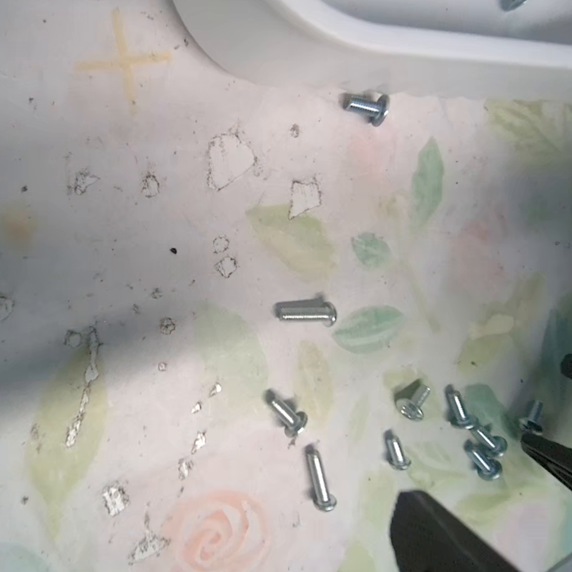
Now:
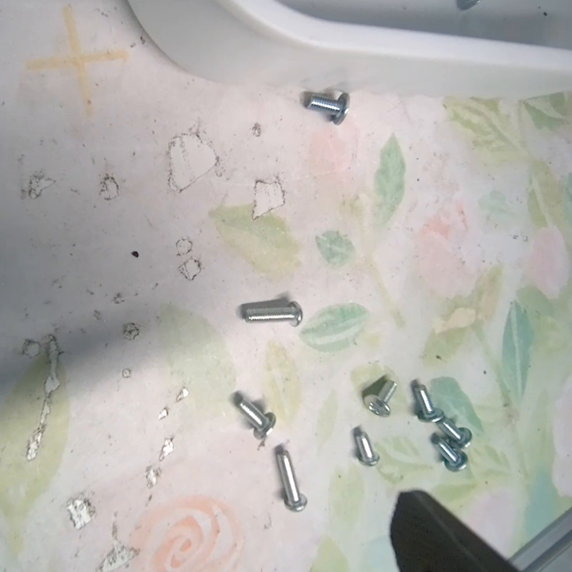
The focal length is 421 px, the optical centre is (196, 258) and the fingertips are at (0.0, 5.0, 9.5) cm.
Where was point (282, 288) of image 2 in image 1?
[317, 289]
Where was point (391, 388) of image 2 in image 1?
[424, 392]
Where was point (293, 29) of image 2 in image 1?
[338, 30]
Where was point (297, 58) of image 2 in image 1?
[339, 59]
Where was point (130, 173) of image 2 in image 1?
[170, 172]
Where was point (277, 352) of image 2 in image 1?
[310, 352]
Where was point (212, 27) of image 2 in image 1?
[258, 28]
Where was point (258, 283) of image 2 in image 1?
[293, 283]
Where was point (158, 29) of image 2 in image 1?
[203, 32]
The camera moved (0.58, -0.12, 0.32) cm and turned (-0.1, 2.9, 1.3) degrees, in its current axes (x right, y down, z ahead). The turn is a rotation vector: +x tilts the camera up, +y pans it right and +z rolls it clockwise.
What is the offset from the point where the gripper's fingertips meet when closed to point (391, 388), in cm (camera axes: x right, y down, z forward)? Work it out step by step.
In image 1: (424, 392)
Lens distortion: small
With the camera's turn undone = (424, 392) rotated by (0.1, -2.9, -1.3) degrees = (400, 383)
Shift in x = 400 - 391 = 9 px, too small to triangulate
Depth by eye ≈ 19.5 cm
Right of the camera ≈ 9.0 cm
Down from the camera ≈ 5.6 cm
From the fingertips = (right, down, depth) - fingertips = (9.0, 5.6, 19.5) - (0.0, 5.0, 9.5) = (9.0, 0.6, 10.0) cm
Between the fingers? no
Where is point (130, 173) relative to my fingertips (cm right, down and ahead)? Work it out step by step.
In image 1: (170, 172)
Lens distortion: small
With the camera's turn undone = (170, 172) rotated by (0.1, -2.9, -1.3) degrees = (147, 172)
Shift in x = 147 - 130 = 17 px
Pixels from centre = 147 - 196 = -49 px
Depth = (focal length * move right - pixels from centre * move ahead) / shift = (421 * 0.58 - (-49) * 0.32) / 17 = (244.18 - (-15.68)) / 17 = 259.86 / 17 = 15.3 cm
Right of the camera ≈ -2.4 cm
Down from the camera ≈ -2.9 cm
From the fingertips = (right, down, depth) - fingertips = (-2.4, -2.9, 15.3) - (0.0, 5.0, 9.5) = (-2.4, -7.9, 5.8) cm
Between the fingers? no
